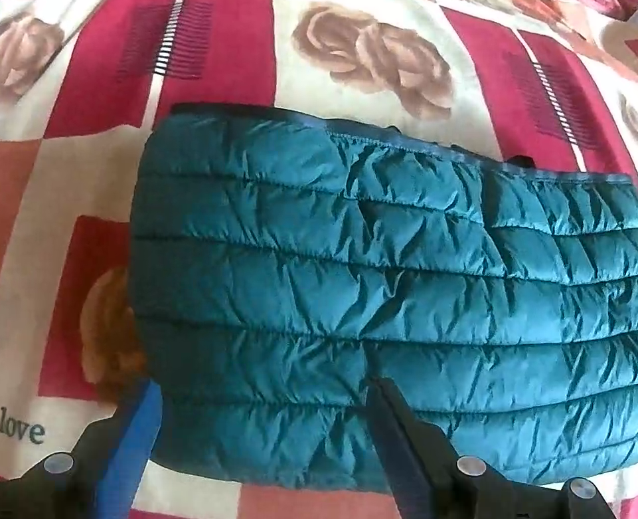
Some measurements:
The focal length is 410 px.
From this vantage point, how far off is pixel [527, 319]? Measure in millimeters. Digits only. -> 238
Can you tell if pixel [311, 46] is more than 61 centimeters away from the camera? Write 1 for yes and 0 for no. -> 0
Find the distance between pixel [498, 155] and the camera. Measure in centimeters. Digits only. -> 41.5
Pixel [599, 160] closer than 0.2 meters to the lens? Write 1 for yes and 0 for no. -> 0
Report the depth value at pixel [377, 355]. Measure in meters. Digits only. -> 0.220
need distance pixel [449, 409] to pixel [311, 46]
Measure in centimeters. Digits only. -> 41.1
